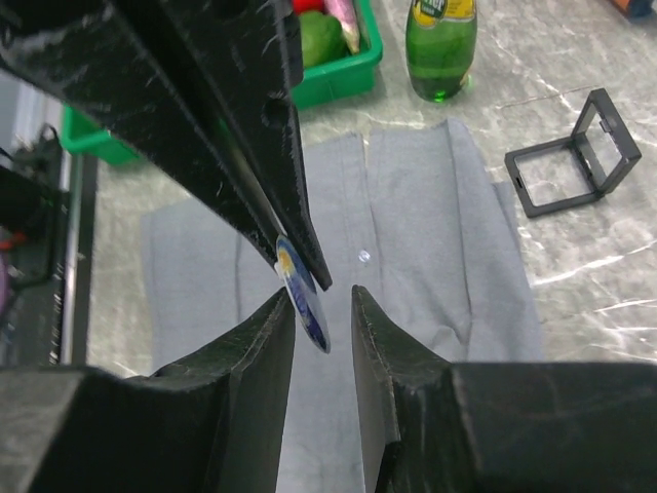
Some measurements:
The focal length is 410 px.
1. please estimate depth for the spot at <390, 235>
~398 mm.
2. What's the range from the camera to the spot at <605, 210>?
~374 mm.
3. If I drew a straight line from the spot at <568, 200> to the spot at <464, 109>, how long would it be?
~145 mm.
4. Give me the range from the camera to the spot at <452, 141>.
~380 mm.
